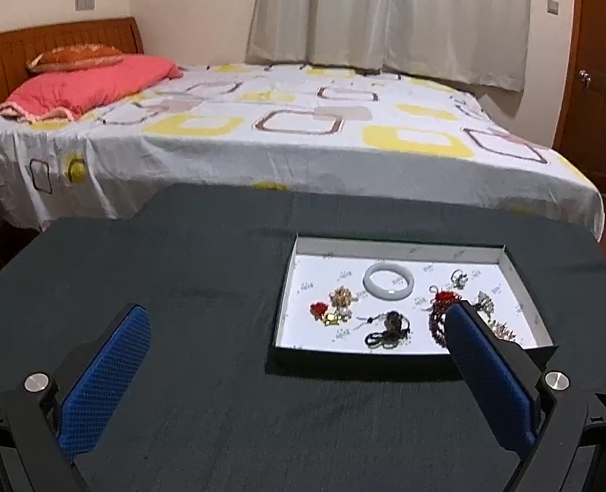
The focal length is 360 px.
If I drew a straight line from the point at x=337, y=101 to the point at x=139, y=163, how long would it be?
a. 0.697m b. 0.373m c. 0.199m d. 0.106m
a
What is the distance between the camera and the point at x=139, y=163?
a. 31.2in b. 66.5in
a
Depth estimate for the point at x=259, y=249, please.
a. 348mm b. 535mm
b
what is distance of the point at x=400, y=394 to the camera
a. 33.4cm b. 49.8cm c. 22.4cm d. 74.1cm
a
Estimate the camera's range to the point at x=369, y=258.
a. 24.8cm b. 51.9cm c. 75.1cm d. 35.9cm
b
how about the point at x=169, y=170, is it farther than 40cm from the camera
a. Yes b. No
a
